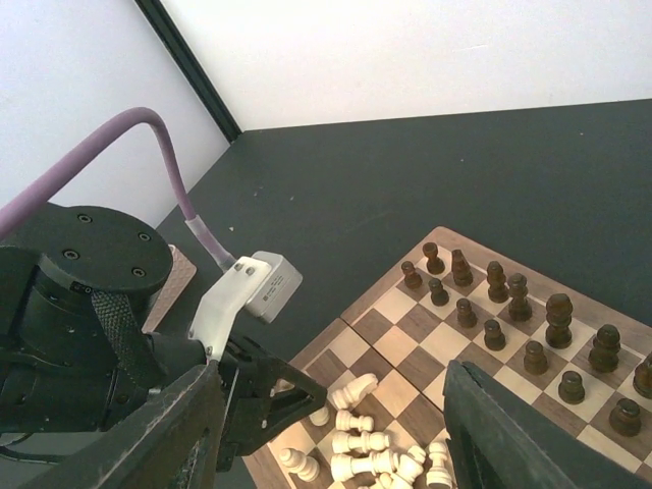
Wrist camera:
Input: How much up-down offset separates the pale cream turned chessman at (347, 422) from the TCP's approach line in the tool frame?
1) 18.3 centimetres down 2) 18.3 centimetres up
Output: 1) 18.3 centimetres down
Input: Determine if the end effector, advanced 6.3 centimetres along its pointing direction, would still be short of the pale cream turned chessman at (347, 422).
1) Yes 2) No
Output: 1) Yes
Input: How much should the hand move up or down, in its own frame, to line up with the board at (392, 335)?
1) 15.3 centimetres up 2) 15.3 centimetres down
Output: 2) 15.3 centimetres down
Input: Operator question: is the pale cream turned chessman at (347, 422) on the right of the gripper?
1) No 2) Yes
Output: 2) Yes
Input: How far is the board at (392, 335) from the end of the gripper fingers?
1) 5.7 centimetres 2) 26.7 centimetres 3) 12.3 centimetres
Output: 2) 26.7 centimetres
